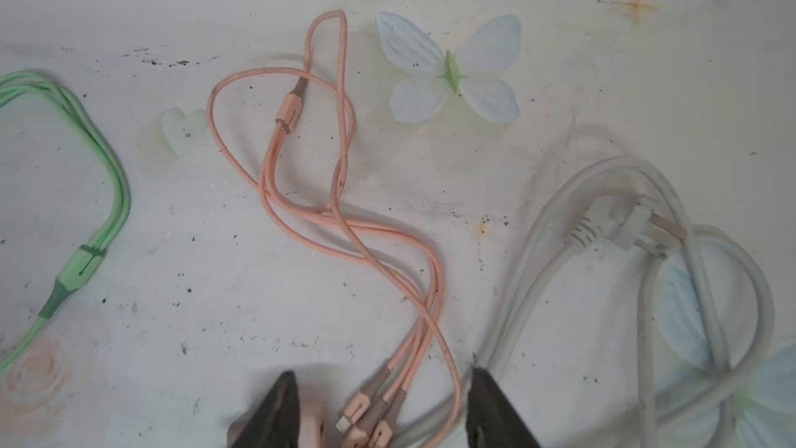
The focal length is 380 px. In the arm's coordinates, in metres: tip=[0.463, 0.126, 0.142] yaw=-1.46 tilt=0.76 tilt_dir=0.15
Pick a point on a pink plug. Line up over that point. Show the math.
Pink plug: at (313, 443)
Spot straight below the gripper: (387, 335)
Error right in the picture ~ -0.038 m
Error up in the picture ~ -0.047 m
Picture right, in the arm's axes = (cos(yaw), sin(yaw)) = (cos(-1.46), sin(-1.46)) = (0.111, -0.994)
Picture up, in the arm's axes = (-sin(yaw), cos(yaw)) = (0.994, 0.111)
Move = error right * picture right + error up * picture up = -0.038 * (0.111, -0.994) + (-0.047) * (0.994, 0.111) = (-0.051, 0.033) m
Target = tip + move = (0.463, 0.126) + (-0.051, 0.033) = (0.412, 0.159) m
Length of the move = sqrt((-0.051)**2 + 0.033**2) = 0.061 m
Lined up to begin with (within 0.02 m)? 0.061 >= 0.02, so no
